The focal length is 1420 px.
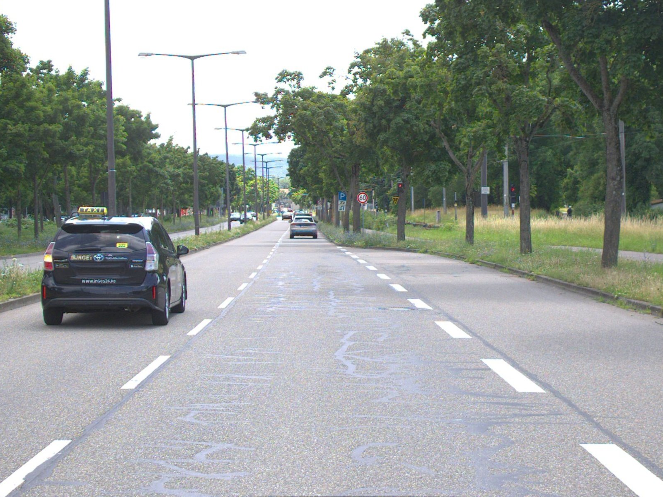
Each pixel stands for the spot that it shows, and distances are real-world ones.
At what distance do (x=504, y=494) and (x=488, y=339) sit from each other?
34.1ft

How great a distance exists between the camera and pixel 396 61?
6821 cm

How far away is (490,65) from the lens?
43360 mm

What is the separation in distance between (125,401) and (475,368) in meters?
4.25

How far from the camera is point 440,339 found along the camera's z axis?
18.3 m

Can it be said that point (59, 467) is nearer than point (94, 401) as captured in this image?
Yes

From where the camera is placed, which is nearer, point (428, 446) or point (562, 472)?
point (562, 472)

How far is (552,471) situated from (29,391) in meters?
5.62

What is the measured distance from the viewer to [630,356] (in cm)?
1628

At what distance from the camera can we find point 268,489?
26.6 feet

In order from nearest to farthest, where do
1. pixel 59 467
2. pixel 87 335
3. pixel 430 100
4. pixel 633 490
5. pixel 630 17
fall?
pixel 633 490 → pixel 59 467 → pixel 87 335 → pixel 630 17 → pixel 430 100

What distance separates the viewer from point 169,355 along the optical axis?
15920mm

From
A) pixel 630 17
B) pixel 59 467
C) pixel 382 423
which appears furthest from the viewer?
pixel 630 17

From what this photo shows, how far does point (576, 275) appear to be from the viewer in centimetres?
3290

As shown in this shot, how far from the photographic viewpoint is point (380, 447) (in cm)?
967

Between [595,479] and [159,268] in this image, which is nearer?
[595,479]

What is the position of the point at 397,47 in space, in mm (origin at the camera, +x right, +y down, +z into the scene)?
(3177, -9612, 68357)

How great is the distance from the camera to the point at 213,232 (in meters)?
70.9

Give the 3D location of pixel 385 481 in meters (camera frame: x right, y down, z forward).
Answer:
(0.32, 1.37, 8.40)

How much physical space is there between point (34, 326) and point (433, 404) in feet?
31.4

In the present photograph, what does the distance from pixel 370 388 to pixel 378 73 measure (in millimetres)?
56410

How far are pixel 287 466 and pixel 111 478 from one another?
117 centimetres

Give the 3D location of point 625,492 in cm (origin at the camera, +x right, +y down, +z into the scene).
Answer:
(170, 141, 822)
